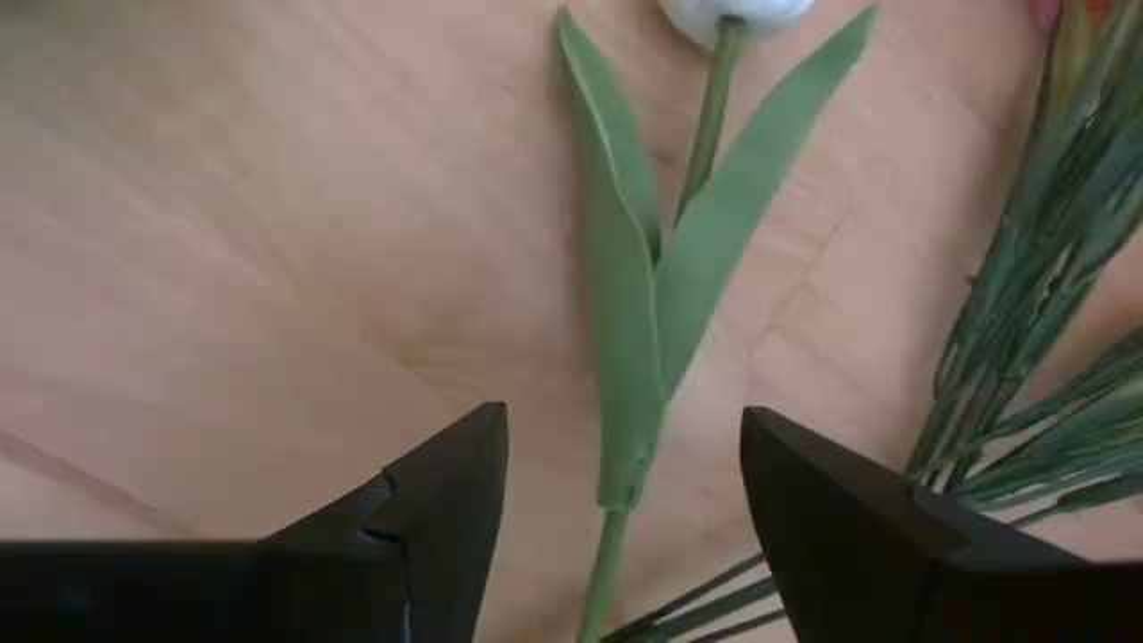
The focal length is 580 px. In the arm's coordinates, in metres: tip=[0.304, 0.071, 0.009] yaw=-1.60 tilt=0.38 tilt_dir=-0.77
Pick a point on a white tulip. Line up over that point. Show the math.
White tulip: at (656, 268)
Where the gripper would land: (625, 419)
Gap right in the picture ≈ 0.005 m
Gap up in the picture ≈ 0.028 m
Picture right, in the arm's axes = (cos(yaw), sin(yaw)) = (cos(-1.60), sin(-1.60)) = (-0.029, -1.000)
Picture up, in the arm's axes = (-sin(yaw), cos(yaw)) = (1.000, -0.029)
Move = gap right * picture right + gap up * picture up = 0.005 * (-0.029, -1.000) + 0.028 * (1.000, -0.029) = (0.028, -0.006) m
New position = tip + move = (0.304, 0.071) + (0.028, -0.006) = (0.332, 0.065) m
Distance to move = sqrt(0.028^2 + (-0.006)^2) = 0.029 m
Lined up before moving (within 0.02 m)? 0.029 >= 0.02, so no
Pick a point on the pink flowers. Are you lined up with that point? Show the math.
Pink flowers: at (1018, 358)
Where the gripper would land: (625, 419)
Gap right in the picture ≈ 0.117 m
Gap up in the picture ≈ 0.006 m
Picture right, in the arm's axes = (cos(yaw), sin(yaw)) = (cos(-1.60), sin(-1.60)) = (-0.029, -1.000)
Picture up, in the arm's axes = (-sin(yaw), cos(yaw)) = (1.000, -0.029)
Move = gap right * picture right + gap up * picture up = 0.117 * (-0.029, -1.000) + 0.006 * (1.000, -0.029) = (0.003, -0.117) m
New position = tip + move = (0.304, 0.071) + (0.003, -0.117) = (0.307, -0.046) m
Distance to move = sqrt(0.003^2 + (-0.117)^2) = 0.117 m
Lined up (within 0.02 m)? 0.117 >= 0.02, so no
